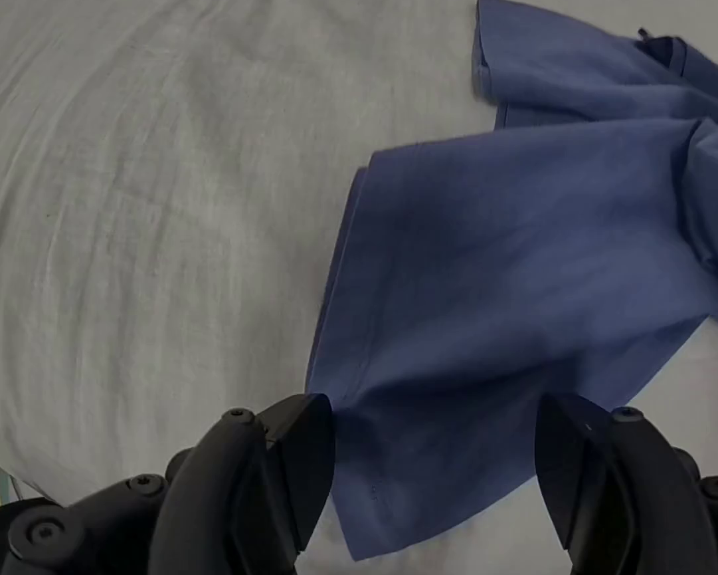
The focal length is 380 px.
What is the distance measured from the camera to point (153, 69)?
0.184 m

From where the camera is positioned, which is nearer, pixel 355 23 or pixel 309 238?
pixel 309 238

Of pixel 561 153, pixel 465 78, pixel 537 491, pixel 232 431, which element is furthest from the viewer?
pixel 465 78

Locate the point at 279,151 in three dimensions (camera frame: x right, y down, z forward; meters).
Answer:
(-0.038, -0.060, 0.162)

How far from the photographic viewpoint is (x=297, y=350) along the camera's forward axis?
0.452 feet

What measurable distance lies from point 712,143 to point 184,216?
0.268 metres

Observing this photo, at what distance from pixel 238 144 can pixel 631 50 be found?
0.243 metres

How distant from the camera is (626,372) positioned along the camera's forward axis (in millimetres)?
141

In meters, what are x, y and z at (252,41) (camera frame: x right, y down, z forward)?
(-0.070, -0.140, 0.187)

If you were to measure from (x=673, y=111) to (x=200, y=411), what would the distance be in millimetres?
292

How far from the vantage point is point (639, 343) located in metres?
0.142

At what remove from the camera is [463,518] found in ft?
0.411

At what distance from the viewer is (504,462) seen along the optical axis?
0.133m

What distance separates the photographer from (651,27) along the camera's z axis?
19.5cm

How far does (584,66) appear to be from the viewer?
160 mm

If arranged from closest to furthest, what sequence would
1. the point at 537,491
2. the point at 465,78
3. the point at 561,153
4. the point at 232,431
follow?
1. the point at 232,431
2. the point at 537,491
3. the point at 561,153
4. the point at 465,78

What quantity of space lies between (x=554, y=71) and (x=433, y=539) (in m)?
0.229

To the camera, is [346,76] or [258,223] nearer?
[258,223]

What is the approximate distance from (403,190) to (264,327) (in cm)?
7.9

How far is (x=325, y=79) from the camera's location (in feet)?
0.576

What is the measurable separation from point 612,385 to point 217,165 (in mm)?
205

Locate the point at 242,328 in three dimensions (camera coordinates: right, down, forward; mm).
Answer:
(-44, 16, 140)

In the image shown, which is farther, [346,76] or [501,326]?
[346,76]
